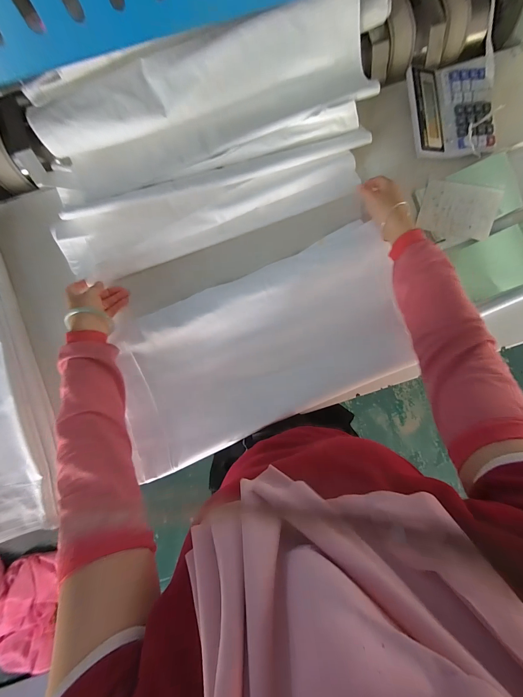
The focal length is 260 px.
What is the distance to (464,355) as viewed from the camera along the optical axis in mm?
317

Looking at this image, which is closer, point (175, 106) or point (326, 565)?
point (326, 565)

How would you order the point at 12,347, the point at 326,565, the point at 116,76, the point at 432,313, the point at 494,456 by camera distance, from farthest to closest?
the point at 12,347 → the point at 116,76 → the point at 432,313 → the point at 494,456 → the point at 326,565

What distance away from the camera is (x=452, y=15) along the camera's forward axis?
0.488 m

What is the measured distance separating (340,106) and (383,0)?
180mm

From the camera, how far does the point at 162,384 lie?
0.458 meters

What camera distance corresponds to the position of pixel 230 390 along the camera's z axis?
19.02 inches

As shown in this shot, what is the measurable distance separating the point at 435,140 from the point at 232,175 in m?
0.377

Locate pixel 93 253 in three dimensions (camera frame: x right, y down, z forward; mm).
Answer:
(-304, -172, 475)

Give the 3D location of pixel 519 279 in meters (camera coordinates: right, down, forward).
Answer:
(0.483, -0.128, 0.490)

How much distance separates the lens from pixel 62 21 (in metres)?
0.312

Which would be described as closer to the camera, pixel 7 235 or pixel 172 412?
pixel 172 412

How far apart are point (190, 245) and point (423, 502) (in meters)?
0.508

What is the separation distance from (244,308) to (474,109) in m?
0.559

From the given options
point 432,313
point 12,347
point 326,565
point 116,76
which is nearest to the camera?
point 326,565

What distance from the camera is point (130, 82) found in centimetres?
41.5

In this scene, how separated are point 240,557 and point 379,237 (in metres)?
0.464

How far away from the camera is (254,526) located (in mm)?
206

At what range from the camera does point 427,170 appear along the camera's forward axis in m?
0.488

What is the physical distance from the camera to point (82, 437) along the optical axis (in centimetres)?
30.9

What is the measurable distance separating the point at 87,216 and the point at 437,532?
59.6 centimetres

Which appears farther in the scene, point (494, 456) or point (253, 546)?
point (494, 456)

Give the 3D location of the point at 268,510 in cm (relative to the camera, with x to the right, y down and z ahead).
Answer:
(0.6, 13.5, 21.9)
